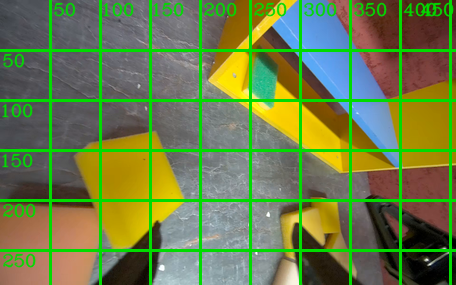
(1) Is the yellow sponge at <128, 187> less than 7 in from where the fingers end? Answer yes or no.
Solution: yes
